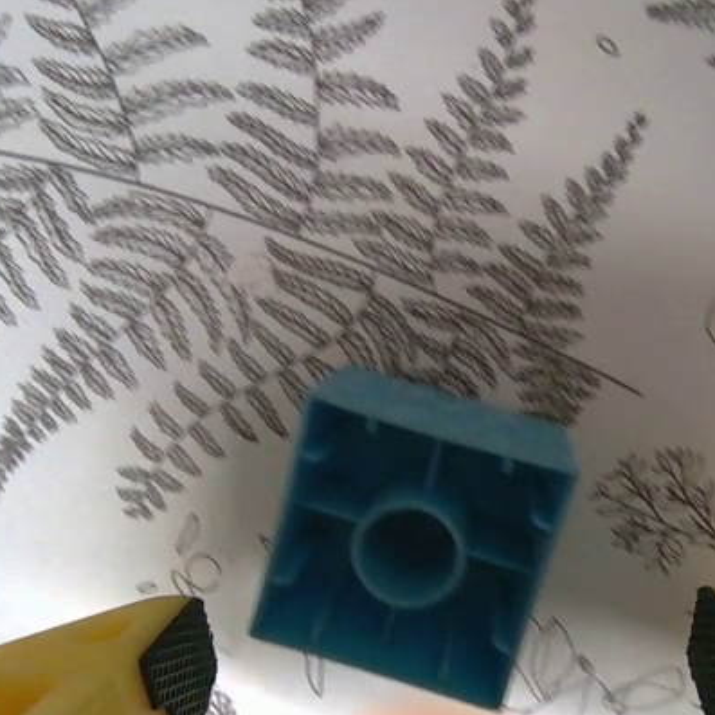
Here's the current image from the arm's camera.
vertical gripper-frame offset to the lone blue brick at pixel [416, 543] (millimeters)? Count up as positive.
12
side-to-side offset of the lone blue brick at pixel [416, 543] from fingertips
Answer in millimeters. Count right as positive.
-5
